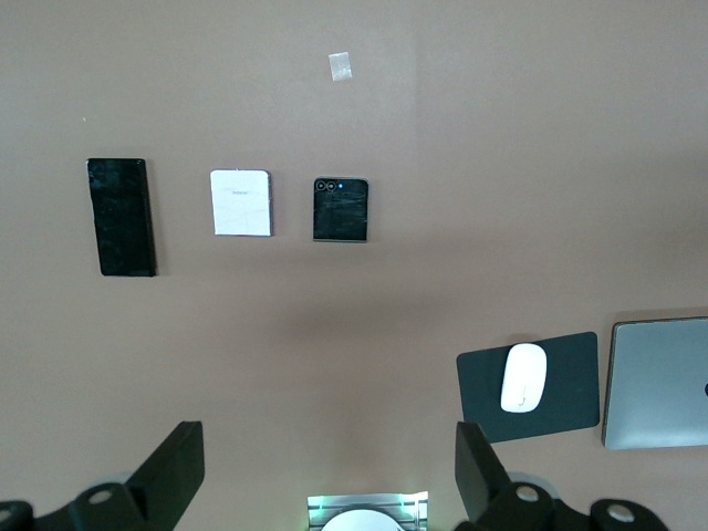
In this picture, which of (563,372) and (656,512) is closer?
(563,372)

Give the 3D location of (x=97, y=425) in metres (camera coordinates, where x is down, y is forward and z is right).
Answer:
(0.240, 0.657, -0.401)

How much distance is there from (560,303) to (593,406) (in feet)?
0.596

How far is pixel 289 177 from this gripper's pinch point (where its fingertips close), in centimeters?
44.1

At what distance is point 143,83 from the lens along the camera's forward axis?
0.525 meters

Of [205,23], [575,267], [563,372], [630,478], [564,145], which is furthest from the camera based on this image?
[630,478]

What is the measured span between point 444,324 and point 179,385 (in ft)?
1.319

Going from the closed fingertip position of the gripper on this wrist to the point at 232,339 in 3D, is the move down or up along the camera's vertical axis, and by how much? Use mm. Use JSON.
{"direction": "down", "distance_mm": 37}

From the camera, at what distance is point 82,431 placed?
0.660 m

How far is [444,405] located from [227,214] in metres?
0.419

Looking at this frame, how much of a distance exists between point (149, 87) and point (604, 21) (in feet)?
1.824

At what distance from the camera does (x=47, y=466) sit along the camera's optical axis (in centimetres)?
67.7

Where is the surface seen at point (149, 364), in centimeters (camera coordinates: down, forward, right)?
(13.9, 62.9, -30.6)

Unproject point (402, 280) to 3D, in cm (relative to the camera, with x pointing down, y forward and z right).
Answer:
(1.4, 59.5, 6.2)

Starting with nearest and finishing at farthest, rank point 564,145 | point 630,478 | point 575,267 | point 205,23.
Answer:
1. point 205,23
2. point 564,145
3. point 575,267
4. point 630,478

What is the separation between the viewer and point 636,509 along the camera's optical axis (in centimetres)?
9.4

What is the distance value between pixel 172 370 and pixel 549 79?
2.123 feet

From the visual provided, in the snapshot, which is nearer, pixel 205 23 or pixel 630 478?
pixel 205 23

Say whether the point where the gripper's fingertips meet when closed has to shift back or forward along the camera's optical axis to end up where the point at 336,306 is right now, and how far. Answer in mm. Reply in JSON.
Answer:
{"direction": "forward", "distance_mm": 441}

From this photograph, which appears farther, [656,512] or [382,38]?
[656,512]

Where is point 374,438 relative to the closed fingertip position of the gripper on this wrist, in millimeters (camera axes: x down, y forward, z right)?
(199, 500, 37)

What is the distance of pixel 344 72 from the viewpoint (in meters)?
0.522

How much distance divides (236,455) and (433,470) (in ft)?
1.028

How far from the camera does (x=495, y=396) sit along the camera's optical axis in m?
0.642

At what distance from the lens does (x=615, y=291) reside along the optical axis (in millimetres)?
599

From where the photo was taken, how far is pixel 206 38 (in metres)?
0.511

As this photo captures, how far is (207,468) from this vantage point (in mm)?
678
